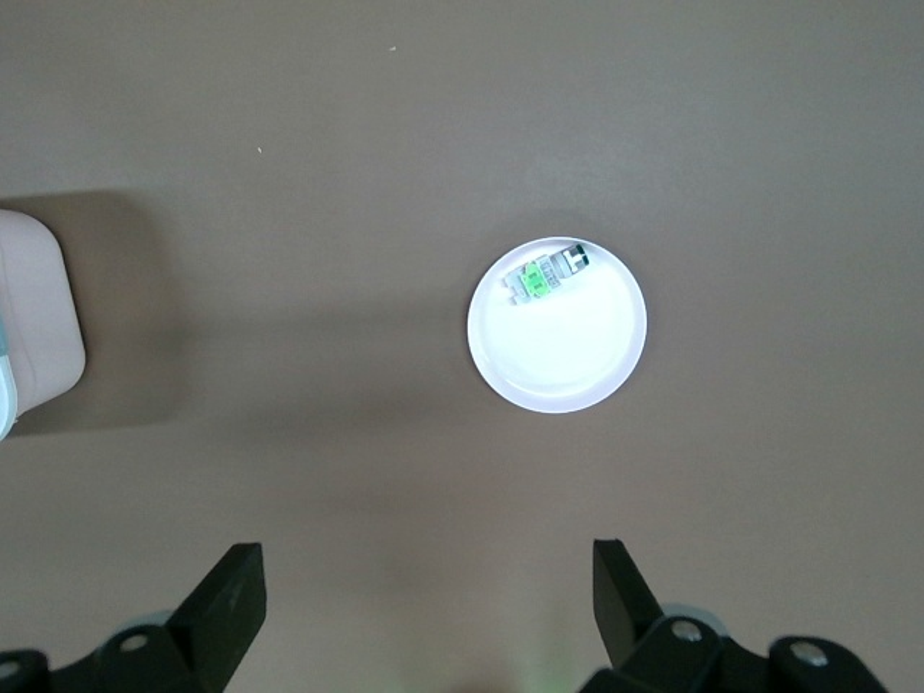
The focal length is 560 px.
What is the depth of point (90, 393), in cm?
62.3
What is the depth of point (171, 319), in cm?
60.3
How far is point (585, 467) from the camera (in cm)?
62.6
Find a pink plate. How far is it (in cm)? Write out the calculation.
Position in the image: (556, 363)
Endpoints: (467, 325), (647, 325)
Apparent size = 647 - 467 = 180 px
Physical size ~ 18.6 cm
Distance from the camera = focal length * physical size / apparent size = 560 * 18.6 / 180 = 57.9 cm
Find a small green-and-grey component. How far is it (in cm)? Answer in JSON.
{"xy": [545, 276], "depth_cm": 55.4}
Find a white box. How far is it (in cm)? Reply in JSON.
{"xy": [36, 325], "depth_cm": 52.6}
